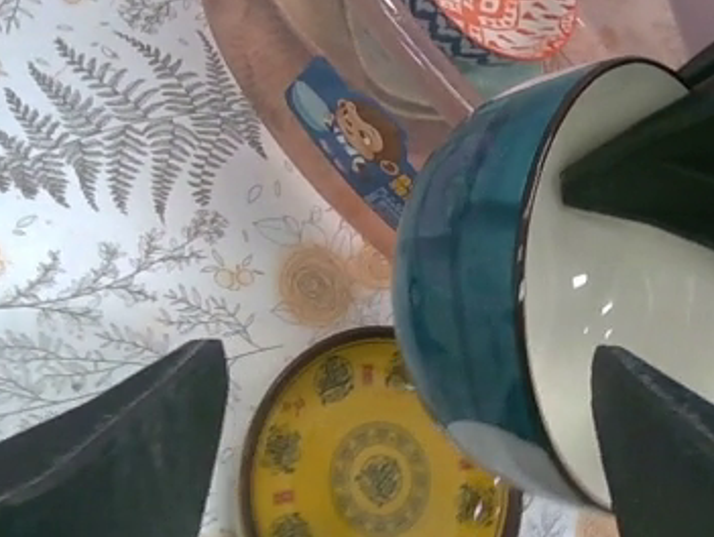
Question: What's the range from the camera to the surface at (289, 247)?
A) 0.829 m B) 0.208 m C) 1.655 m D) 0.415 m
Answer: D)

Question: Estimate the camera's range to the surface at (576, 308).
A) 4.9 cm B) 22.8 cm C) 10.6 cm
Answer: B)

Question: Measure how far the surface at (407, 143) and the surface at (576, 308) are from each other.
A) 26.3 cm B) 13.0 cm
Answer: B)

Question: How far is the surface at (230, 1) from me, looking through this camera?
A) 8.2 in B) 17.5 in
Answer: B)

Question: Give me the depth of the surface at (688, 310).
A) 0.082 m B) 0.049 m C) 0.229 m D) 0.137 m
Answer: C)

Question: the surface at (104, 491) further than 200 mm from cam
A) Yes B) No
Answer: B)

